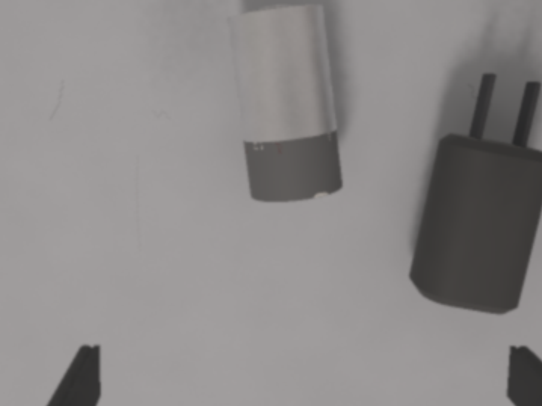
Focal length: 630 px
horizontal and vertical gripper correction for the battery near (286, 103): left: 0.1 inches, then up: 2.2 inches
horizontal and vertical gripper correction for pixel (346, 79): right: 0.7 inches, then up: 2.5 inches
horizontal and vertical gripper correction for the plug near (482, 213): right: 2.0 inches, then up: 1.1 inches
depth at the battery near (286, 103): 6.3 inches
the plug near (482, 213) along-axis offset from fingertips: 1.3 inches
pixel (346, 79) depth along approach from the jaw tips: 2.2 inches
